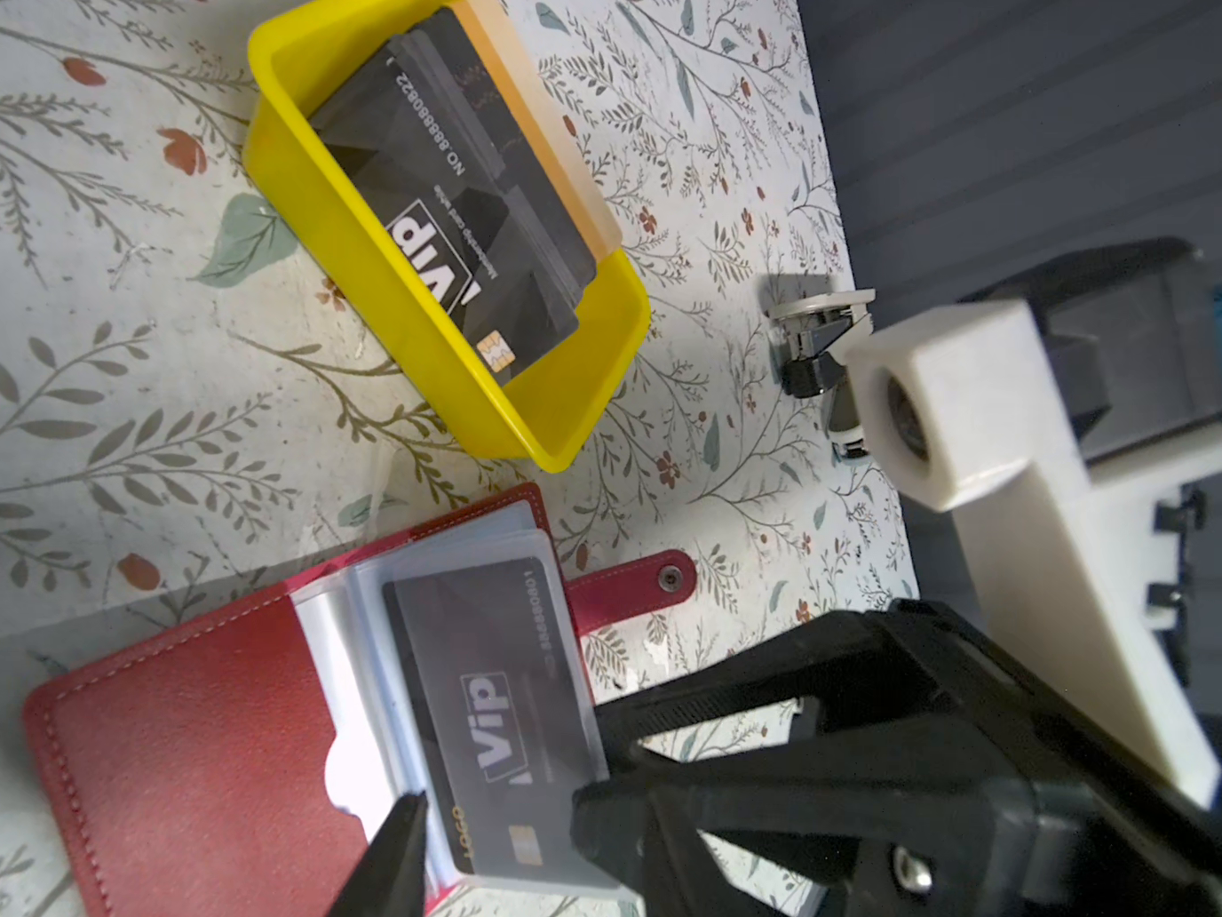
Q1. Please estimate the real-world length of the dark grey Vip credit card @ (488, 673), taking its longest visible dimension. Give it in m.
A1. 0.077m, roughly.

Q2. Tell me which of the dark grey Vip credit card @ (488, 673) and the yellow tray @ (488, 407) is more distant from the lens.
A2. My answer is the yellow tray.

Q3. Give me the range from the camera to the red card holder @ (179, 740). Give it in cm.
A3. Its depth is about 13.8cm.

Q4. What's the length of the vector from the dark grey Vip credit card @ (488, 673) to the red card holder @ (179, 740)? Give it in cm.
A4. 7.2cm

